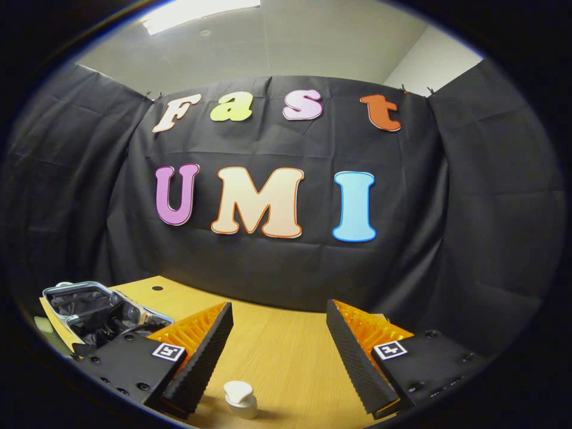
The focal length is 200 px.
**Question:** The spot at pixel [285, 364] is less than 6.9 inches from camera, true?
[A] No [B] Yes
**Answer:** [A]

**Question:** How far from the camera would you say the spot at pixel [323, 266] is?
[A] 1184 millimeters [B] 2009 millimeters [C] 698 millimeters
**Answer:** [C]

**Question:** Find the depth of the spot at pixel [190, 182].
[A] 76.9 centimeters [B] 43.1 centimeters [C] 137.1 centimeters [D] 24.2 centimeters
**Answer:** [A]

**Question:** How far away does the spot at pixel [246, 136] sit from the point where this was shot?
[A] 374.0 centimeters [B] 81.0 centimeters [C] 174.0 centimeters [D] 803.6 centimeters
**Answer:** [B]

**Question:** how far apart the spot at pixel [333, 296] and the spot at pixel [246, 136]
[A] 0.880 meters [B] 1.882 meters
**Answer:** [A]

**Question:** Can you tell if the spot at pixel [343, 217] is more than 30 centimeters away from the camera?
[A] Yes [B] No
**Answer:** [A]

